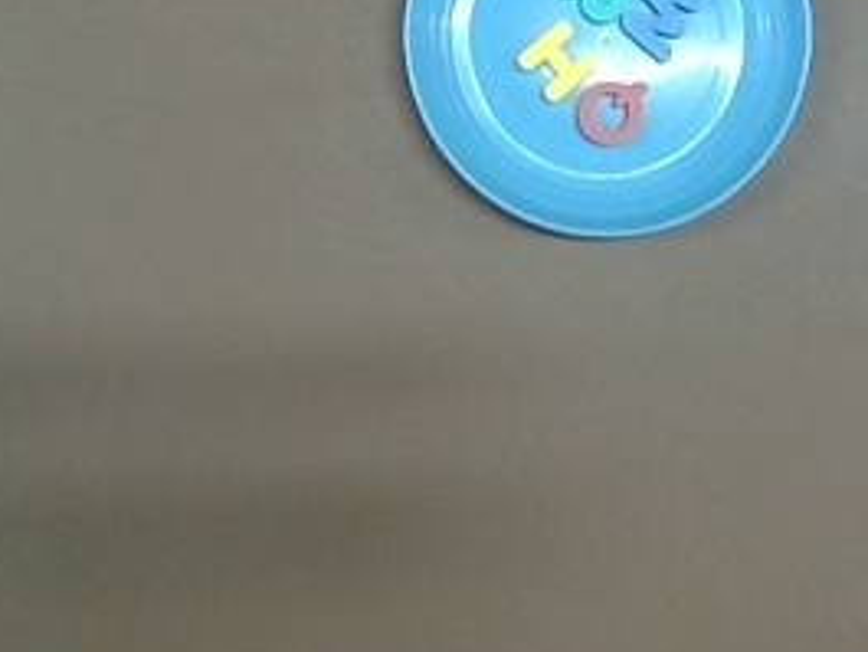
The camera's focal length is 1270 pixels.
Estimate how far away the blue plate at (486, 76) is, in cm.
61.3
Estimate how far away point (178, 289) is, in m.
0.633
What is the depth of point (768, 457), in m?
0.641
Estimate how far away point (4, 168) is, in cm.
62.9
